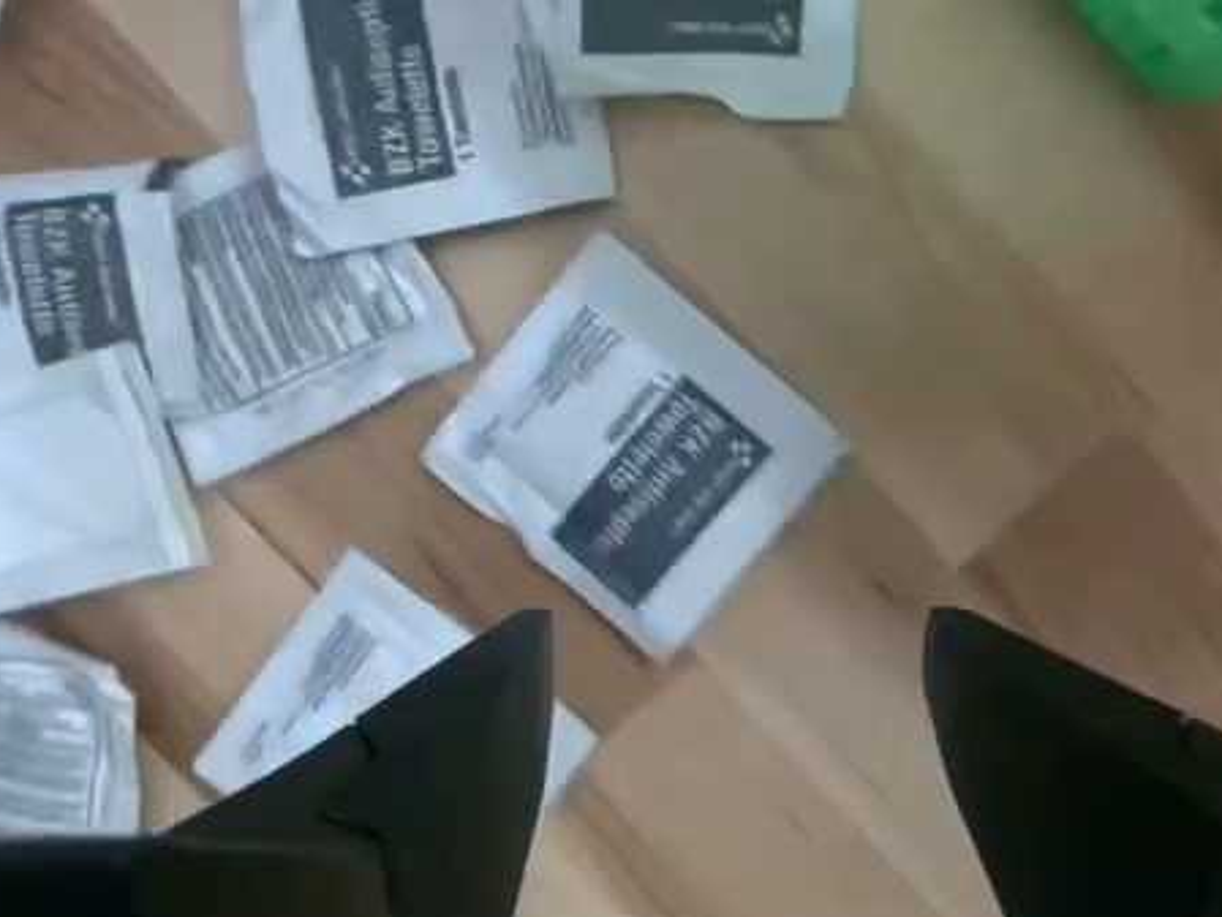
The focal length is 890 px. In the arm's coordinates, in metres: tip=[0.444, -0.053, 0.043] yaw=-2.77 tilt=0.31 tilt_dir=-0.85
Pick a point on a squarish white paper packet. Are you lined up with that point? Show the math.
Squarish white paper packet: at (638, 469)
Going straight down, the gripper lands at: (758, 579)
Gap right in the picture ≈ -0.021 m
Gap up in the picture ≈ 0.020 m
Picture right, in the arm's axes = (cos(yaw), sin(yaw)) = (cos(-2.77), sin(-2.77)) = (-0.932, -0.363)
Picture up, in the arm's axes = (-sin(yaw), cos(yaw)) = (0.363, -0.932)
Move = gap right × picture right + gap up × picture up = -0.021 × (-0.932, -0.363) + 0.020 × (0.363, -0.932) = (0.027, -0.011) m
New position = tip + move = (0.444, -0.053) + (0.027, -0.011) = (0.471, -0.064) m
Distance to move = √(0.027² + (-0.011)²) = 0.029 m
Lined up (within 0.02 m)? 0.029 ≥ 0.02, so no
